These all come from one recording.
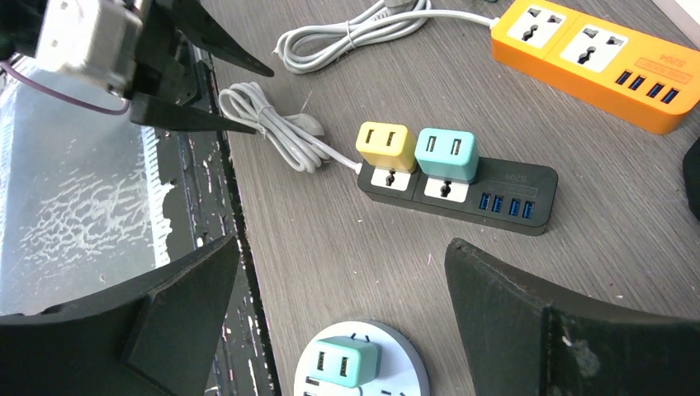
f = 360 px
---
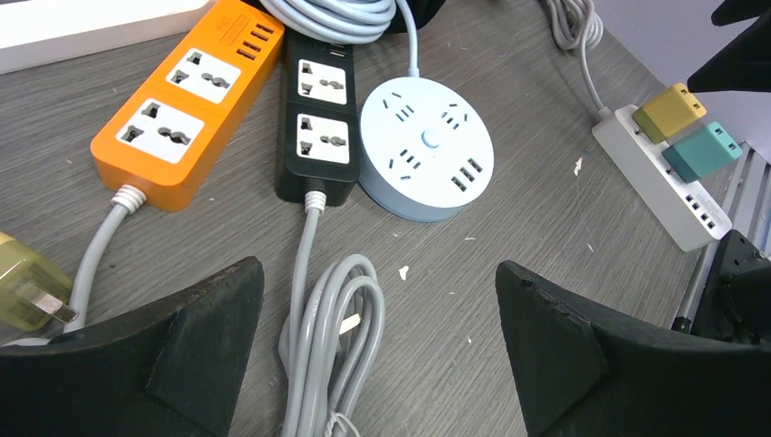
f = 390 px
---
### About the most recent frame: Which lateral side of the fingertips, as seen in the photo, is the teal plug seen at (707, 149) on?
right

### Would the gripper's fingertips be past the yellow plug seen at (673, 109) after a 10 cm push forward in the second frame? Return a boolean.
False

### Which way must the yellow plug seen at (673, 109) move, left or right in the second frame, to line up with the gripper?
left

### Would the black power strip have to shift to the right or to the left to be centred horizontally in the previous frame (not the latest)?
left

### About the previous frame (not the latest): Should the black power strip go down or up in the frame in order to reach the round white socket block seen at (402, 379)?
down

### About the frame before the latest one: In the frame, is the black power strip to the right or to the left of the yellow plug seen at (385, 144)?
right

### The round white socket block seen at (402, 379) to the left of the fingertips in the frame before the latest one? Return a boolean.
False

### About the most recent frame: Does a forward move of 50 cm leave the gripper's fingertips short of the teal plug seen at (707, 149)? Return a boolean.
False

